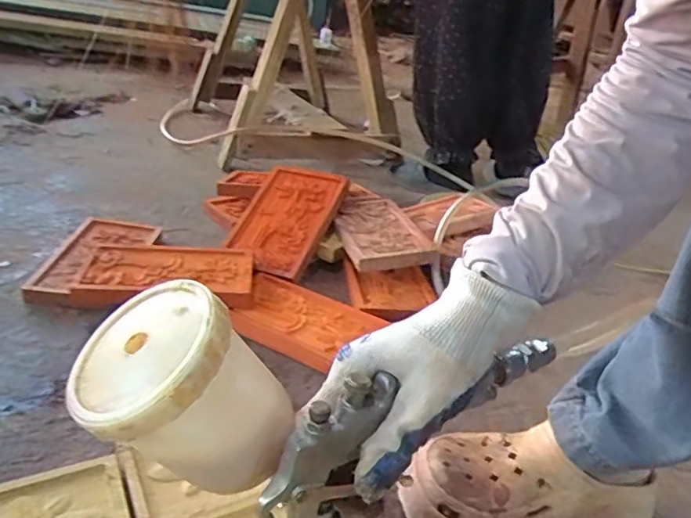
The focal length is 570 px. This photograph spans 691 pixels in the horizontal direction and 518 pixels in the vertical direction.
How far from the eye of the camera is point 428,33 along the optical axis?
1244 millimetres

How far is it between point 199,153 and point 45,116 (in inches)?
23.21

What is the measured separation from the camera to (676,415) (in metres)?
0.474

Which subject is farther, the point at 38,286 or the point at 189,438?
the point at 38,286

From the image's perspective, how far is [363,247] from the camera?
0.938 meters

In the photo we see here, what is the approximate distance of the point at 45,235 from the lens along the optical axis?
1.018 m

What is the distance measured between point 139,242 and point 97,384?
2.425ft

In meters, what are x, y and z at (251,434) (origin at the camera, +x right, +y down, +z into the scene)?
(-0.052, 0.097, 0.313)

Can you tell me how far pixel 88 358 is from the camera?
0.303 metres

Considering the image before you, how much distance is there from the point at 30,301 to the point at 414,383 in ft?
2.343

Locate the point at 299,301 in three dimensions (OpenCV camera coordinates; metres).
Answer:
(-0.070, 0.065, 0.869)

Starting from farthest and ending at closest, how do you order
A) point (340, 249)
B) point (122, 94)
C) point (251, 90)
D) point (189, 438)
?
point (122, 94) → point (251, 90) → point (340, 249) → point (189, 438)

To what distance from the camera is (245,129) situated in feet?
4.546

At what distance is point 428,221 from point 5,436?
2.486 feet

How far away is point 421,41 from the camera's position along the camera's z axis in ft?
4.182

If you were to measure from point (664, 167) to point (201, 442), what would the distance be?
30.1 cm

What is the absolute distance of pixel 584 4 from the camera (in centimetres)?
223.8

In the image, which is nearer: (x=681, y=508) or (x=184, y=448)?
(x=184, y=448)

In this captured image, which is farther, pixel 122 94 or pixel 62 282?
pixel 122 94

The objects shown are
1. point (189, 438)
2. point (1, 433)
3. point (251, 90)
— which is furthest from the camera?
point (251, 90)

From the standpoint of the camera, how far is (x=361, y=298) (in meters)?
0.911

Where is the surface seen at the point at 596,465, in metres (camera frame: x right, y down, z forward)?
(0.228, 0.188, 0.518)

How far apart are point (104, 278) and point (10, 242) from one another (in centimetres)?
28.9
